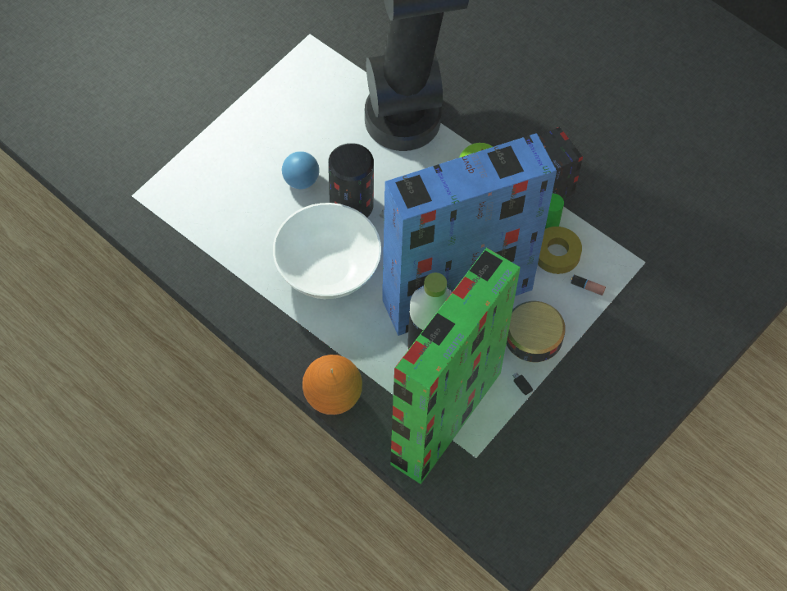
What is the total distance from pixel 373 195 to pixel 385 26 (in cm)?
35.4

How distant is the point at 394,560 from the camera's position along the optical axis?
8.514ft

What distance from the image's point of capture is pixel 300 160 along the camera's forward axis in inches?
86.03

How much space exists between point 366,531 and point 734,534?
2.167 ft

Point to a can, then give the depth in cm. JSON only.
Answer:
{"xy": [352, 177], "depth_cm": 209.5}

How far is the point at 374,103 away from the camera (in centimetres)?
220.9

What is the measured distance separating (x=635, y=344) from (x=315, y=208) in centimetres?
50.6

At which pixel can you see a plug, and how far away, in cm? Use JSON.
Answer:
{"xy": [522, 383], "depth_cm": 206.8}

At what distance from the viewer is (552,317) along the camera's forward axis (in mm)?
2089

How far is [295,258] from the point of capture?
215.7 cm

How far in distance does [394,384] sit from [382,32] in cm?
79.8

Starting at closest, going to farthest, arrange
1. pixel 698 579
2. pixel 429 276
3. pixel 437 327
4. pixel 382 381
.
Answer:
1. pixel 437 327
2. pixel 429 276
3. pixel 382 381
4. pixel 698 579

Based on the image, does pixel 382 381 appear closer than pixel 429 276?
No

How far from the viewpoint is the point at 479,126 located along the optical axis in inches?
90.23

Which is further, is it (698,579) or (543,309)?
(698,579)

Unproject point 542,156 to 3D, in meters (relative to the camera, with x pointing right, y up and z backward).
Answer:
(0.191, 0.179, -1.885)

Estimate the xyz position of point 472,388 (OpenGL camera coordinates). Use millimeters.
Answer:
(106, -125, -1962)

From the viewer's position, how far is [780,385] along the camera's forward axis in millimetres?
2775

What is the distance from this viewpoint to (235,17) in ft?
7.838
